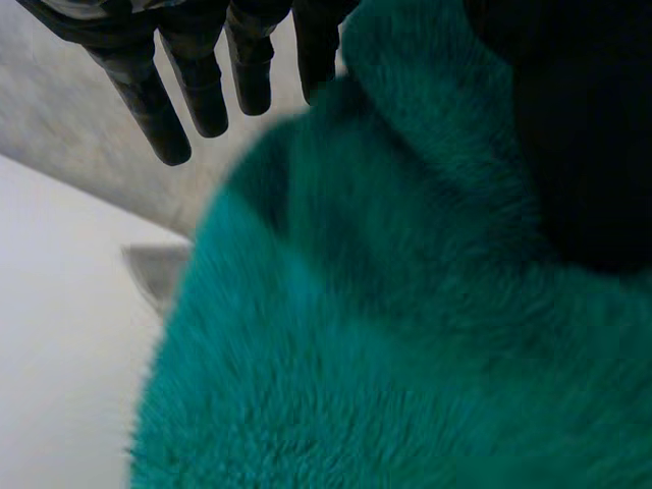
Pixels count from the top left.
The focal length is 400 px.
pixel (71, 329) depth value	39.4 centimeters.
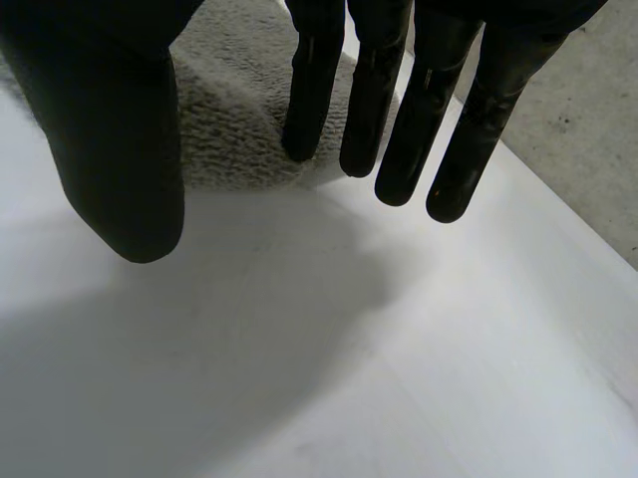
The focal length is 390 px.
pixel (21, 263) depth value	9.8 centimeters.
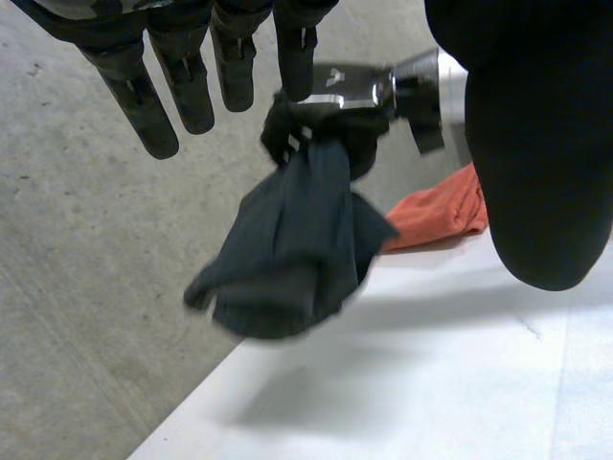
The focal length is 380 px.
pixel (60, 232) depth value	55.8 centimeters.
